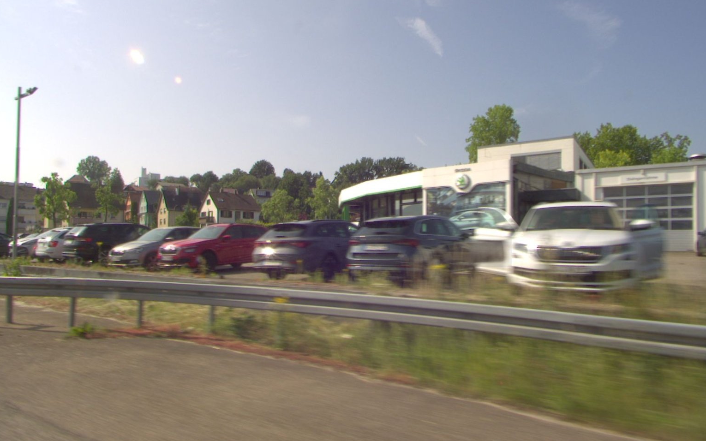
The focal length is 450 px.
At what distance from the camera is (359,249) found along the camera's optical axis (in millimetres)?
9290

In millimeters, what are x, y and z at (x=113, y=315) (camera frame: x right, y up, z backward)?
(-4798, -1830, -8903)

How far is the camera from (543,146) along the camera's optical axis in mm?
44281

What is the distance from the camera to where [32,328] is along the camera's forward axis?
23.9 feet

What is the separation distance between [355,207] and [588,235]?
39.4 metres

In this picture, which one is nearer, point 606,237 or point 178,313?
point 606,237

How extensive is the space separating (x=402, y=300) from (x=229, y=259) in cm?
952

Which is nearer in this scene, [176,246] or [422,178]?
[176,246]

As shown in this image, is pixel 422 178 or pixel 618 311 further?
pixel 422 178

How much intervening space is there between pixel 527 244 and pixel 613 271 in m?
1.75

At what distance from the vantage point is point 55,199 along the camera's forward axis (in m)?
74.0

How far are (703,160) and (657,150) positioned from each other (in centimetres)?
5197

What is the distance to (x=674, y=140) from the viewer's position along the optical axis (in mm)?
66459

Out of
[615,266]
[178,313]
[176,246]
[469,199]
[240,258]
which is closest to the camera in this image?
[615,266]

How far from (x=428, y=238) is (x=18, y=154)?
15.6 m

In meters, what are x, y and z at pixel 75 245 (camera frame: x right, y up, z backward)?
(-10.17, -0.87, -16.27)

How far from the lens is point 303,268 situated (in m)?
9.80

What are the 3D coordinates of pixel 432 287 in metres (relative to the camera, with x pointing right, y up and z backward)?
(1.08, -0.89, -6.23)

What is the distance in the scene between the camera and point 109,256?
13804 mm

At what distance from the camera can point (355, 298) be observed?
237 inches

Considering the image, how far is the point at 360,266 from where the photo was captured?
29.7 feet

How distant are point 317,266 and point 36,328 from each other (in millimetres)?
5261

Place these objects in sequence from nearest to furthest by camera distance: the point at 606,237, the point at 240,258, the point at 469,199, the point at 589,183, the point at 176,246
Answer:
the point at 606,237 < the point at 176,246 < the point at 240,258 < the point at 469,199 < the point at 589,183
